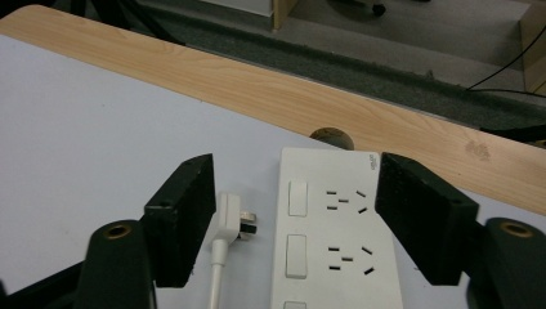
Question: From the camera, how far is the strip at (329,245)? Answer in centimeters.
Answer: about 19.8 centimeters

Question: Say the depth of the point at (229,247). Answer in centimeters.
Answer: about 22.2 centimeters

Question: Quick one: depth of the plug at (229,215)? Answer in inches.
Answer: about 7.9 inches

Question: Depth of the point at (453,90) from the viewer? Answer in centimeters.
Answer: about 120.6 centimeters

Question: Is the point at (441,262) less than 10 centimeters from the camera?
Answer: yep

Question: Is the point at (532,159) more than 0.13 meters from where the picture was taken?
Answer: yep

